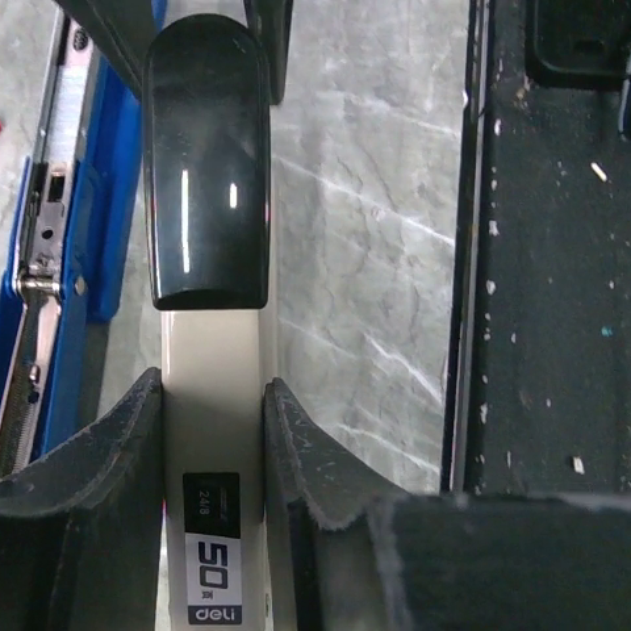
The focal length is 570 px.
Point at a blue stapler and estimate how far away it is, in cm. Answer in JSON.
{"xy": [66, 263], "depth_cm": 17.2}
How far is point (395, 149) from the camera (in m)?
0.201
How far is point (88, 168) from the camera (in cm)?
18.3
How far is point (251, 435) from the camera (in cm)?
12.8
